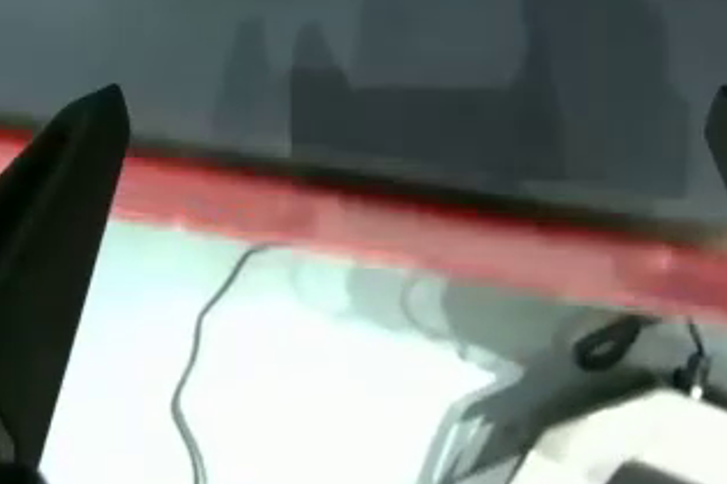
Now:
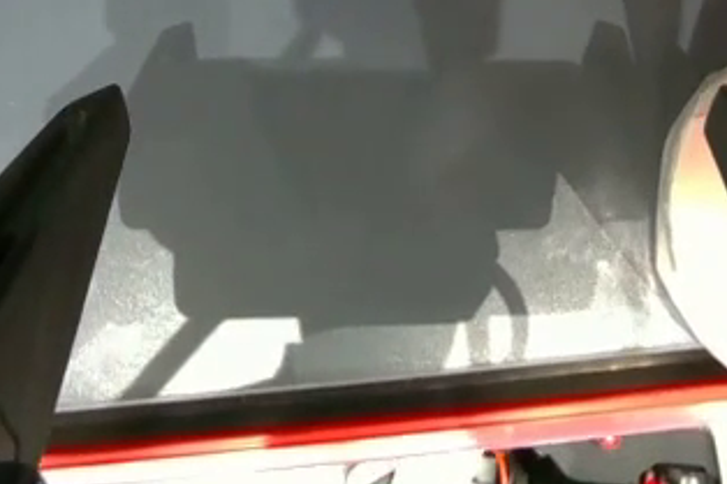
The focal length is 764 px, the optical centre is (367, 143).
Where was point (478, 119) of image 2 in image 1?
out of view
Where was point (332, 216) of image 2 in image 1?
[696, 84]
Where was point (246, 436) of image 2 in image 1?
[593, 233]
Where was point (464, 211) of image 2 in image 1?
out of view
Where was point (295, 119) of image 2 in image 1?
[682, 4]
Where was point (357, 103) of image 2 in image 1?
out of view
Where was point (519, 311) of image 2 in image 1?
out of view
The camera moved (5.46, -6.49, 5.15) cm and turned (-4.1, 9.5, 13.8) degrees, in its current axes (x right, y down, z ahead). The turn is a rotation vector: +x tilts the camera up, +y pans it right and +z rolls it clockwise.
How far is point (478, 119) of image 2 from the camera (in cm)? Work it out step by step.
Match in image 1: out of view, so can't triangulate
Depth by eye ≈ 17.2 cm
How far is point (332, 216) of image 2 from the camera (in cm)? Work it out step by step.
Match in image 1: (696, 84)
Lens distortion: small
Without the rotation = (696, 84) rotated by (4.1, -9.5, -13.8) degrees = (530, -26)
Parallax in y = -26 - 216 = -242 px
Pixels from centre = -26 - 143 = -169 px
Depth = (focal length × move down - pixels from centre × move ahead) / parallax = (764 × (-6.49) - (-169) × 5.15) / (-242) = (-4958.36 - (-870.35)) / (-242) = -4088.01 / (-242) = 16.9 cm
